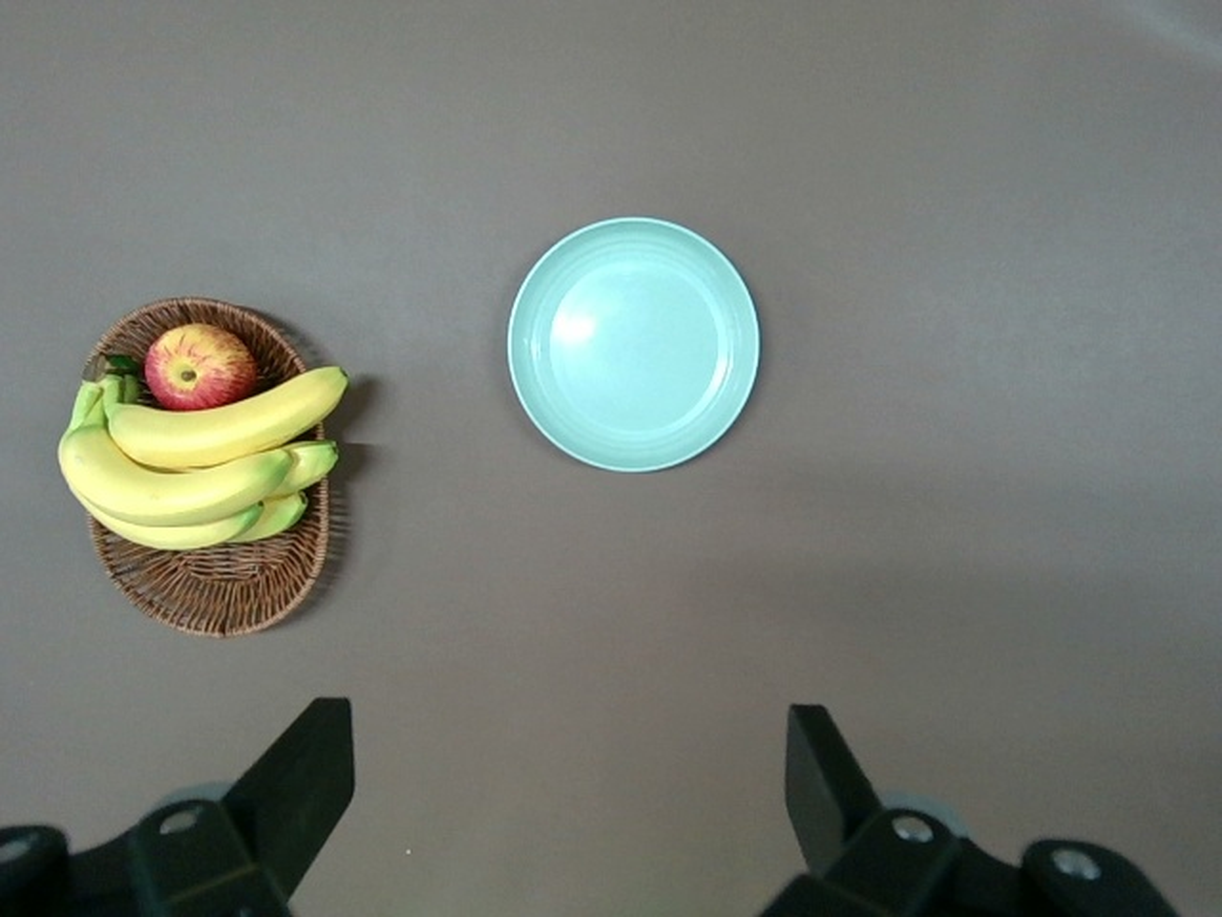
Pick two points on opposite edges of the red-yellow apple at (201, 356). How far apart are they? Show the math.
True span ≈ 6.5 cm
Opposite edges: (201, 323), (201, 409)
Span in pixels = 409 - 323 = 86 px
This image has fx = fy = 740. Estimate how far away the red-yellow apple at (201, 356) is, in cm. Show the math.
Depth = focal length × true span / span in pixels = 740 × 6.5 / 86 = 55.9 cm
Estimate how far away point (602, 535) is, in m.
0.626
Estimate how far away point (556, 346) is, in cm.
60.0
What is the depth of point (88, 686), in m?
0.660
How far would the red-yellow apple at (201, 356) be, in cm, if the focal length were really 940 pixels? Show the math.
Depth = focal length × true span / span in pixels = 940 × 6.5 / 86 = 71.0 cm
